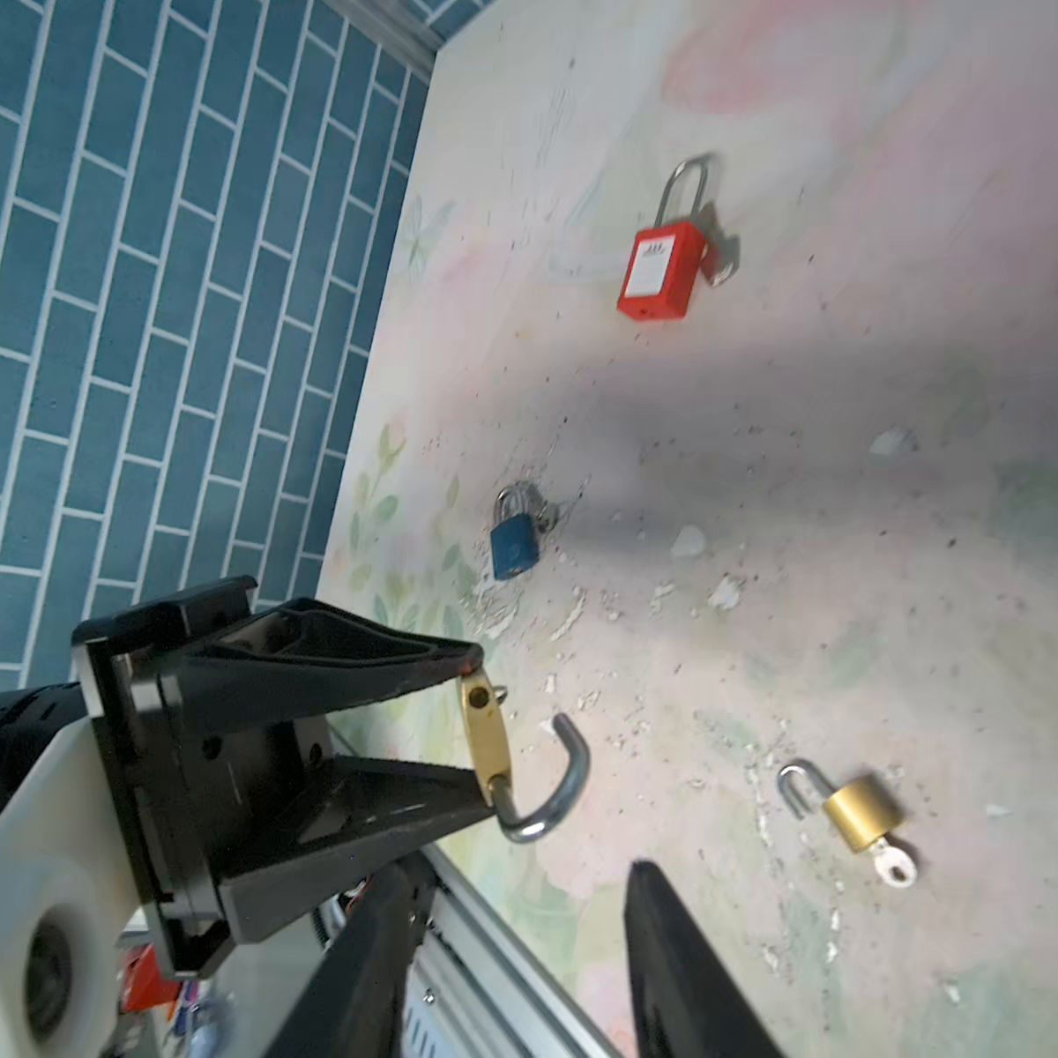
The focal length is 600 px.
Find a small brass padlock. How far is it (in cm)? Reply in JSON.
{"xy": [860, 806], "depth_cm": 23.4}
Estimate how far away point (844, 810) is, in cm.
23.7
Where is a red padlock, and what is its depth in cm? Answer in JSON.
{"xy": [672, 248], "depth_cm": 33.8}
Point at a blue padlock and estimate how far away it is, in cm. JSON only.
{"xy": [519, 509], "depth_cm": 43.4}
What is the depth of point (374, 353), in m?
0.682
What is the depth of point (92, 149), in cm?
56.2
